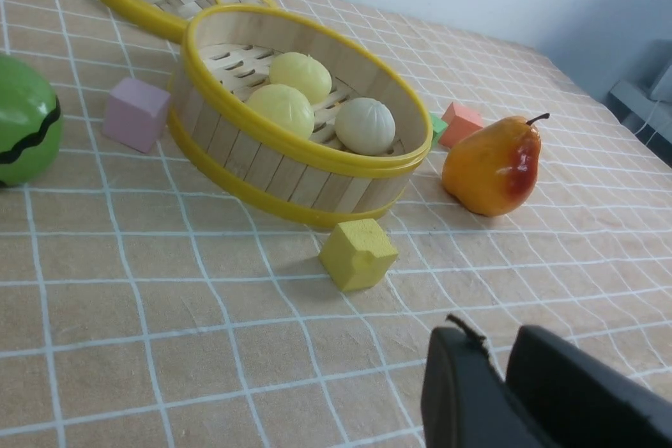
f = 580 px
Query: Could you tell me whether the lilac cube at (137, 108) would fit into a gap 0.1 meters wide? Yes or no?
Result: yes
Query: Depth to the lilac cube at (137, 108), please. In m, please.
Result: 0.402 meters
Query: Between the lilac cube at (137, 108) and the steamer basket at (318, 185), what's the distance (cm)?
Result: 13.8 centimeters
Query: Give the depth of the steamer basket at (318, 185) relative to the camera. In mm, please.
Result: 414 millimeters
